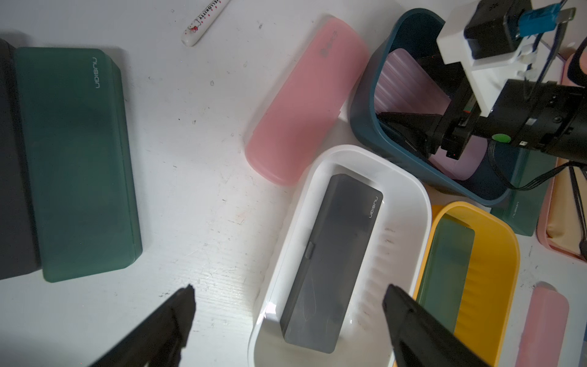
From where this photo was taken, how far away is the black case at <333, 264>? (Unit: millimetres)
The camera is 250 millimeters from the black case at <333, 264>.

What distance is the white pen at <202, 21> from the camera at? (Unit: millimetres)
Somewhere near 231 millimeters.

Report the depth value at the point at <140, 98>. (Unit: millimetres)
About 223 millimeters from the camera.

Is the camera closer to the point at <101, 87> than to the point at <192, 40>?
Yep.

Ranking the point at <308, 58> and the point at <119, 93> by distance from the camera, which comes out farther?
The point at <308, 58> is farther.

